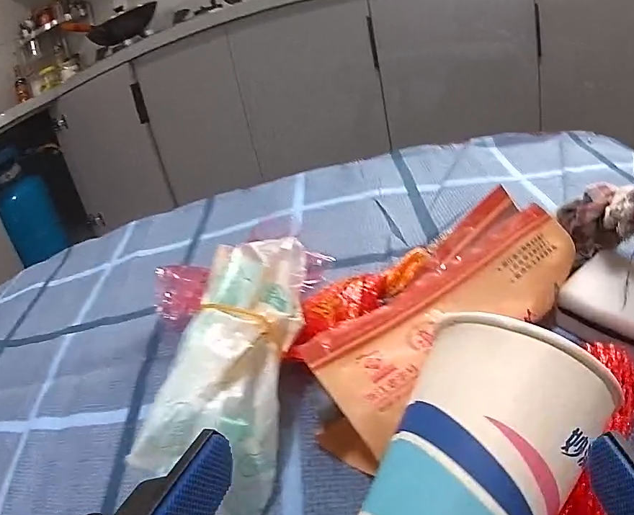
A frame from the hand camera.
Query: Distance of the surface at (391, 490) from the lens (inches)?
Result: 4.3 inches
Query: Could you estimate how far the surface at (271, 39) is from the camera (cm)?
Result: 116.2 centimeters
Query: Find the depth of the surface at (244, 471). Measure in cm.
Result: 15.6 centimeters
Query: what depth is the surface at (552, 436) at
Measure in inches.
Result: 3.9 inches
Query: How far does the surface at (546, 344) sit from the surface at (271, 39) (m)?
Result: 1.253 meters
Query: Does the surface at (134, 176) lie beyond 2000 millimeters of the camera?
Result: No
